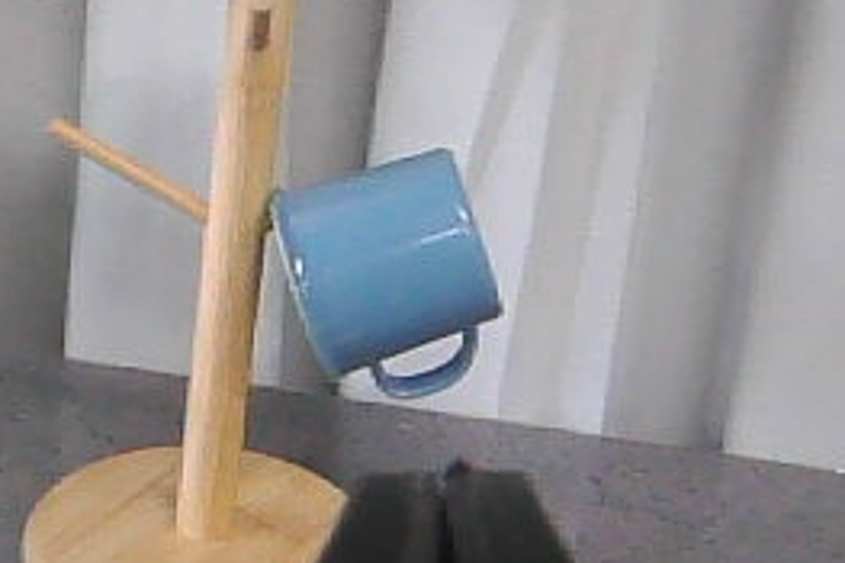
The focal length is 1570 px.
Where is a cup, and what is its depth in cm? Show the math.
Position in the image: (387, 258)
Edge pixels: (299, 308), (487, 254)
Size in the image = √((487 - 299)² + (308 - 254)²) = 196 px
True size ≈ 6.8 cm
Depth = focal length · true size / size in the image = 1570 · 6.8 / 196 = 54.5 cm
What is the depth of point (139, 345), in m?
0.75
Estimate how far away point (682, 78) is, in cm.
69.1
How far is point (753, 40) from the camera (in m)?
0.69
